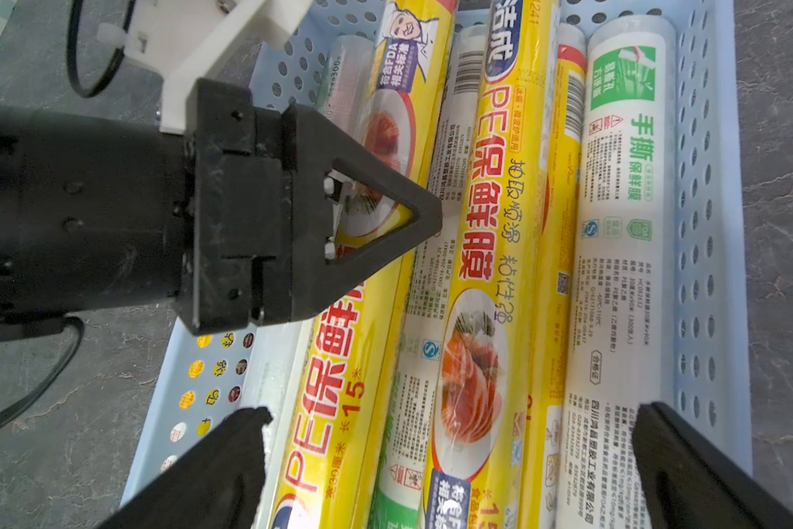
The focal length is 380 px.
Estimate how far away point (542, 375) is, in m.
0.190
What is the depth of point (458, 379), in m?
0.163
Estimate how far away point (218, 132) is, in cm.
10.9
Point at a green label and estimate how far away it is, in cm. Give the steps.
Location: (623, 71)
Endpoints: (623, 47), (623, 100)
Size in the image = 100 - 47 = 53 px
Actual size: about 3.0 cm
Depth = focal length * actual size / size in the image = 380 * 3.0 / 53 = 21.5 cm
